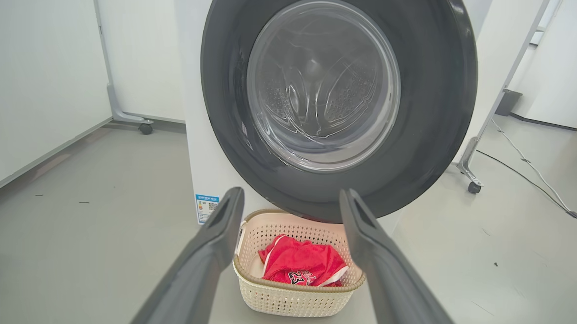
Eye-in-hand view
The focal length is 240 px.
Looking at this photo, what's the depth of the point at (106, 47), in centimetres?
105.5 centimetres

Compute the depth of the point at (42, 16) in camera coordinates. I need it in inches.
29.9 inches

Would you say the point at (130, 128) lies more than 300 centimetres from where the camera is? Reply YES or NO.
NO

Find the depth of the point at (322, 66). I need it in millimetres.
467 millimetres

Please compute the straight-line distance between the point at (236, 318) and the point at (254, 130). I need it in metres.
0.391 metres

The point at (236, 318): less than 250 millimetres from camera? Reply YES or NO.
NO

